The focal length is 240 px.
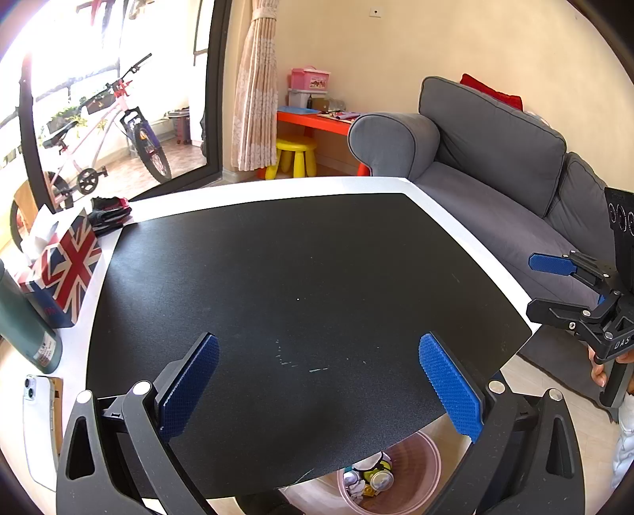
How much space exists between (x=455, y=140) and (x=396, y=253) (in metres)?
0.914

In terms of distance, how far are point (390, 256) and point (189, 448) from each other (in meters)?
0.374

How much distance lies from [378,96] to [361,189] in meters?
1.168

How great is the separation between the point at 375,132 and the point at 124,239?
70.1 cm

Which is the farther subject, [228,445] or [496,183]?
[496,183]

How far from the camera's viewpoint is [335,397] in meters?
0.214

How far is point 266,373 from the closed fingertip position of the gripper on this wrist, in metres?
0.127

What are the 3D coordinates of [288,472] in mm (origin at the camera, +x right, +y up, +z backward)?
(-27, -175, -154)

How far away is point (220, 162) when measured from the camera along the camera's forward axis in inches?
53.94

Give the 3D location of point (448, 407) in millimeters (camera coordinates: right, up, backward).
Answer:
(51, -55, -76)

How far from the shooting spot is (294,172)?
1.376 m

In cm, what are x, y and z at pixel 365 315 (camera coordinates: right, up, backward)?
(5.5, -5.6, -29.0)

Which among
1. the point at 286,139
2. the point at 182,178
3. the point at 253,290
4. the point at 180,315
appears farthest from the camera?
the point at 286,139

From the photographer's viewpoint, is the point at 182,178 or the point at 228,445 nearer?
the point at 228,445

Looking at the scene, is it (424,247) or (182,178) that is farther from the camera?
(182,178)

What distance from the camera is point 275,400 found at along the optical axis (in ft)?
0.669

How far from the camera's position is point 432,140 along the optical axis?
0.796 meters

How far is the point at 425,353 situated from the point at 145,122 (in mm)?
1734

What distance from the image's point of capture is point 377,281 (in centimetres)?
33.5

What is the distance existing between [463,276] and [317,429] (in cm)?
33.7

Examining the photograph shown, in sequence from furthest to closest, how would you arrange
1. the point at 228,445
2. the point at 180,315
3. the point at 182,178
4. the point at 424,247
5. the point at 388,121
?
the point at 182,178
the point at 388,121
the point at 424,247
the point at 180,315
the point at 228,445

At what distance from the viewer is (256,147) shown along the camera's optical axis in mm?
1225

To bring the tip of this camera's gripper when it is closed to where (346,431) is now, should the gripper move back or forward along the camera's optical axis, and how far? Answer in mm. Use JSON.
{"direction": "forward", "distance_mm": 58}

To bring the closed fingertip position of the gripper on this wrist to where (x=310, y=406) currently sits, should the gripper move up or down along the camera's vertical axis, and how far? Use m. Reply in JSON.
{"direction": "down", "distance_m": 0.095}

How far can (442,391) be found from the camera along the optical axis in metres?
0.083

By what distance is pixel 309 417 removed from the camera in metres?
0.196

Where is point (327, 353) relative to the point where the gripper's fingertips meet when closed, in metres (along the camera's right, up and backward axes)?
(0.008, -0.055, -0.118)
